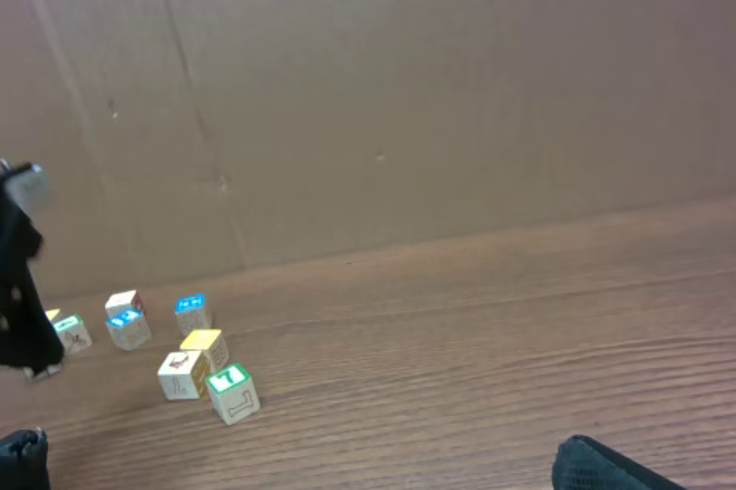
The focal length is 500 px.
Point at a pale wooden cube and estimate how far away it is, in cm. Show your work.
Pixel: (184, 370)
Edge pixels: (183, 351), (183, 399)
Size in the image = 399 - 351 = 48 px
Actual size ≈ 4.0 cm
Distance = focal length × actual size / size in the image = 500 × 4.0 / 48 = 41.7 cm
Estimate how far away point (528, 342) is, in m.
0.401
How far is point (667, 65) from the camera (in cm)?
51.9
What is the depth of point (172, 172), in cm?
60.2
